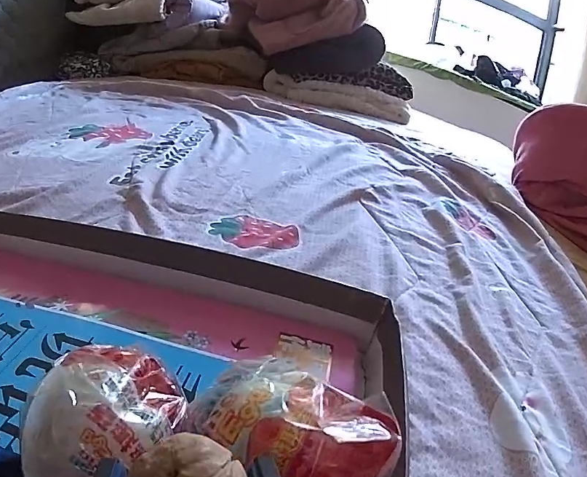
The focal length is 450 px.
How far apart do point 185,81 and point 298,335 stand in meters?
1.065

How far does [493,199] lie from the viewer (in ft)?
1.905

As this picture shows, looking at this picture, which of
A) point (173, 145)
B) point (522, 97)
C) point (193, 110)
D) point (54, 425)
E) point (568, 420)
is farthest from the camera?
point (522, 97)

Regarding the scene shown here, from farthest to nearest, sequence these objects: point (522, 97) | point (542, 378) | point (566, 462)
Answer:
point (522, 97) > point (542, 378) > point (566, 462)

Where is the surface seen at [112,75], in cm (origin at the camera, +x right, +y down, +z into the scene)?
(-48.6, -50.3, 117.5)

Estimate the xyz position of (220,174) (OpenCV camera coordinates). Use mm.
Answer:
(-74, -68, 465)

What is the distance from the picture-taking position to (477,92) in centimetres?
253.9

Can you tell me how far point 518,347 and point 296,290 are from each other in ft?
0.582

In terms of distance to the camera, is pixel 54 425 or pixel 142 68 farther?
pixel 142 68

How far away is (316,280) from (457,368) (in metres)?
0.105

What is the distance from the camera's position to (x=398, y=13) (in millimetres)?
2978

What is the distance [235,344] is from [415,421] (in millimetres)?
104

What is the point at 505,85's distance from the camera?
261.9 cm

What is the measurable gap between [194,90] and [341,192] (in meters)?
0.468

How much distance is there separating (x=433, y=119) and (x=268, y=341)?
54.11 inches

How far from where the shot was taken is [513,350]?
0.292 meters

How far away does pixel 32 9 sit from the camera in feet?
3.279

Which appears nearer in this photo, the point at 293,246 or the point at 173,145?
the point at 293,246

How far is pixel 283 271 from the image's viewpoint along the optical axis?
0.859 feet

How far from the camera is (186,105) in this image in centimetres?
74.8

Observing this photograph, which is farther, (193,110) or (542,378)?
(193,110)

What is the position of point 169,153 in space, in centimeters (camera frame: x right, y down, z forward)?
(-13.5, -10.1, 49.4)

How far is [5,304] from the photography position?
0.221m
